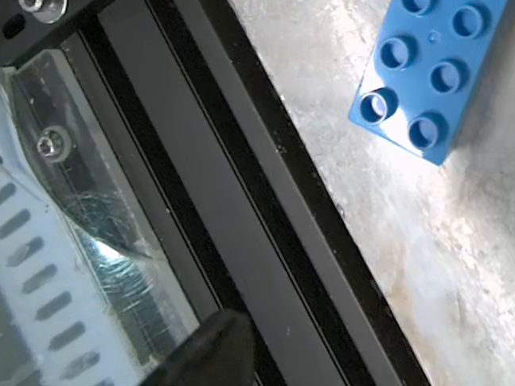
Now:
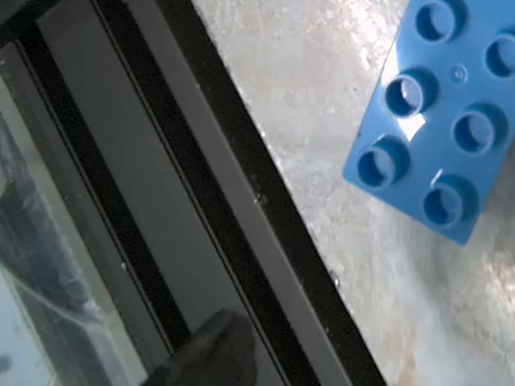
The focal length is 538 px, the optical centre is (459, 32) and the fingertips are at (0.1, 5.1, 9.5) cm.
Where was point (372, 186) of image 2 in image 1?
[370, 123]
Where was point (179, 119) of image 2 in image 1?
[214, 89]
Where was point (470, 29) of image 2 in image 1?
[441, 3]
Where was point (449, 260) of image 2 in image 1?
[430, 188]
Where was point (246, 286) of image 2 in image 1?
[269, 221]
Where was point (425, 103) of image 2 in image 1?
[409, 59]
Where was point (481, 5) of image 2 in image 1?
out of view
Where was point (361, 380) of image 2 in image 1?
[362, 290]
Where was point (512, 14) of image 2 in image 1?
out of view
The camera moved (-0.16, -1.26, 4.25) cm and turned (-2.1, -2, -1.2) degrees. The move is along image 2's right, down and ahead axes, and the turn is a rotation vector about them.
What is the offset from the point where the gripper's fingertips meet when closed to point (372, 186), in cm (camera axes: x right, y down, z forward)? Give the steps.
Same point in image 1: (370, 123)
Lens distortion: small
With the camera's turn undone = (370, 123) rotated by (2.1, 2, 1.2) degrees = (388, 101)
Shift in y = 101 - 186 = -85 px
Pixels from centre = 101 - 32 = 69 px
Depth = (focal length · move down - pixels from centre · move ahead) / shift = (538 · (-1.26) - 69 · 4.25) / (-85) = (-677.88 - 293.25) / (-85) = -971.13 / (-85) = 11.4 cm
Right of the camera ≈ -1.8 cm
Down from the camera ≈ 3.1 cm
From the fingertips = (right, down, depth) - fingertips = (-1.8, 3.1, 11.4) - (0.1, 5.1, 9.5) = (-1.9, -2.0, 1.9) cm
Would the fingertips close on that exact spot? no
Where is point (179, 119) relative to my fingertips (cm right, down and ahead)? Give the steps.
Same point in image 1: (214, 89)
Lens distortion: small
With the camera's turn undone = (214, 89) rotated by (2.1, 2, 1.2) degrees = (236, 64)
Shift in x = 236 - 179 = 57 px
Pixels from centre = 236 - 459 = -223 px
Depth = (focal length · move right - pixels from centre · move ahead) / shift = (538 · (-0.16) - (-223) · 4.25) / 57 = (-86.08 - (-947.75)) / 57 = 861.67 / 57 = 15.1 cm
Right of the camera = (x - centre x) · depth / focal length = (179 - 459) · 15.1 / 538 = -7.9 cm
Down from the camera = (y - centre y) · depth / focal length = (119 - 32) · 15.1 / 538 = 2.4 cm
From the fingertips = (right, down, depth) - fingertips = (-7.9, 2.4, 15.1) - (0.1, 5.1, 9.5) = (-8.0, -2.7, 5.6) cm
Would the fingertips close on that exact spot? no
